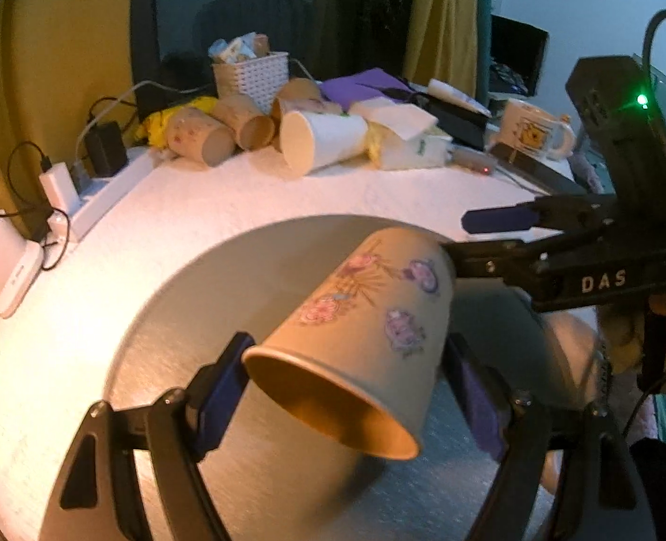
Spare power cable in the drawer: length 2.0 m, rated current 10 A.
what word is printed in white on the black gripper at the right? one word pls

DAS

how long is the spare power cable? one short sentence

The spare power cable is 2.0 m long.

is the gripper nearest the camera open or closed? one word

Open

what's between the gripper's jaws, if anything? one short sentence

A paper cup tipped on its side is between the jaws.

Measure how far the spot at pixel 202,118 and the round grey mat seen at 197,298 are from each other. A rough figure will do. Answer in a sentence.

The straight-line distance between the spot at pixel 202,118 and the round grey mat seen at 197,298 is 25 centimeters.

